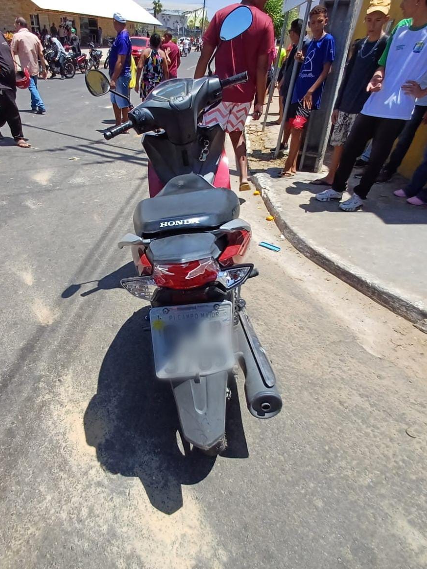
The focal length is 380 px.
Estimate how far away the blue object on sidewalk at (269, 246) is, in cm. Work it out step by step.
Endpoints: (259, 243), (280, 250)
True span: about 23.2 cm
Span in pixels = sqrt((280 - 259)^2 + (250 - 243)^2) = 22 px
Depth = focal length * true span / span in pixels = 380 * 23.2 / 22 = 400.7 cm
